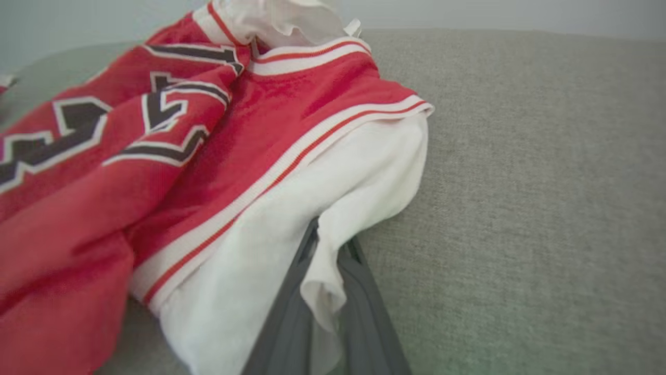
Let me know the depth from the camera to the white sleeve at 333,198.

9.8 centimetres

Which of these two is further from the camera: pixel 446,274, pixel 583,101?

pixel 583,101

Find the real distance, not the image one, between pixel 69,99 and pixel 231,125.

7.1 centimetres

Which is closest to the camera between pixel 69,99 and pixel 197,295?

pixel 197,295

